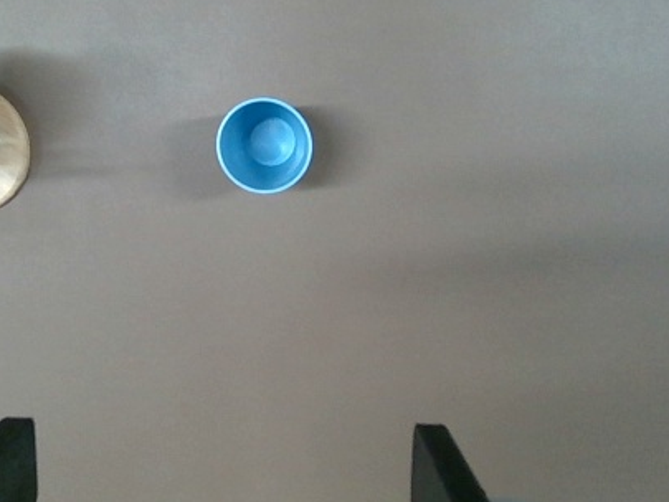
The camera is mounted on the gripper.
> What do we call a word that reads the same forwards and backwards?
It's called a palindrome.
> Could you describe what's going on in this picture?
A blue cup stands open-side up on a plain grey-brown surface, seen from above. A pale, tan object with a rounded edge is partly cut off at the left, and two dark gripper fingers poke in from the bottom. Most of the surface is empty.
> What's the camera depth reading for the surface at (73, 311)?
About 64.8 cm
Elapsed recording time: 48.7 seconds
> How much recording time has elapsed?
The elapsed recording time is 48.7 seconds.
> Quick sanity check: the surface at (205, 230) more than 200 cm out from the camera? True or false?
False
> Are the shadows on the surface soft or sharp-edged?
Soft and blurry
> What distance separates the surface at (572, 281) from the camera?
About 66.6 cm
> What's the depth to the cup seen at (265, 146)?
About 61.9 cm
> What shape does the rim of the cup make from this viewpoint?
Roughly a circle
